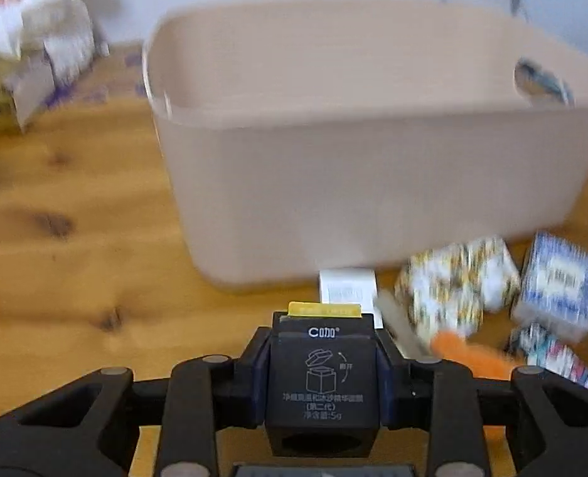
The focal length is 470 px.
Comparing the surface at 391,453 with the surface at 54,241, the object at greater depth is the surface at 54,241.
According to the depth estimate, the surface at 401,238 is 261 millimetres from the camera.
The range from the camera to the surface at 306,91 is 395 millimetres.
